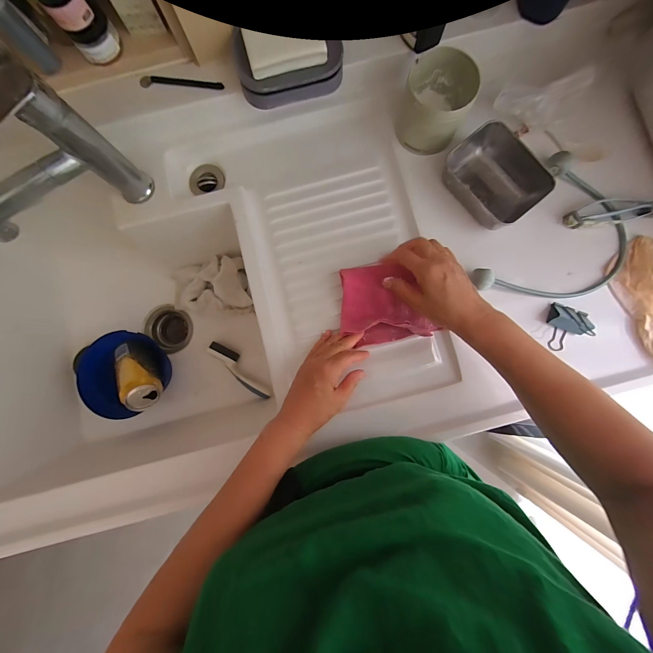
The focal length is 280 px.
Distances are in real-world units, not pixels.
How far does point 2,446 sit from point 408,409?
2.347 ft

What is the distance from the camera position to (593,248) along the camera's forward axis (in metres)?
0.431

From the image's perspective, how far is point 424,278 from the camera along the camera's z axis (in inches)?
13.84

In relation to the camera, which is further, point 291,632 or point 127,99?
point 127,99

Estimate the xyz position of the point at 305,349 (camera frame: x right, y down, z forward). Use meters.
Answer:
(-0.032, 0.035, 0.435)

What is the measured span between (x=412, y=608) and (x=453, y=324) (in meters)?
0.263

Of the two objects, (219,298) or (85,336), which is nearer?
(219,298)

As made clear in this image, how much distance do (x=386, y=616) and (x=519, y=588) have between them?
83 millimetres

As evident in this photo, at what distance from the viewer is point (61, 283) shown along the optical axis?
601 millimetres

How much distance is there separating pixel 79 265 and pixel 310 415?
643mm

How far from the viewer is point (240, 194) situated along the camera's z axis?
45.0 centimetres

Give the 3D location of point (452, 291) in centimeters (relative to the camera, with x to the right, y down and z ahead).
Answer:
(15.2, -4.2, 34.2)

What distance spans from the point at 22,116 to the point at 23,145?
0.259 metres

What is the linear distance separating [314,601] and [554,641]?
0.127m

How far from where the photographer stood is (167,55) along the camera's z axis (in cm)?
41.5

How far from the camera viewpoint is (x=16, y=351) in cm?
54.0

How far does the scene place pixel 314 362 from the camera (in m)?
0.382

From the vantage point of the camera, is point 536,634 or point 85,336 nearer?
point 536,634

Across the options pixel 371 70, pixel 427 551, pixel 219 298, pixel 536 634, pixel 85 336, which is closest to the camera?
pixel 536 634

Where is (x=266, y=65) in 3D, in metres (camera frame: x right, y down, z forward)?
(-0.079, -0.346, 0.377)

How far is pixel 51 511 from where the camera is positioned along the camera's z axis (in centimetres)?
41.8

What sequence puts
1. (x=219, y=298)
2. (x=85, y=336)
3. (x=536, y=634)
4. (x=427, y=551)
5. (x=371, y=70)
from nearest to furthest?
(x=536, y=634), (x=427, y=551), (x=371, y=70), (x=219, y=298), (x=85, y=336)

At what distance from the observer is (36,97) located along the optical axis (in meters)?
0.282
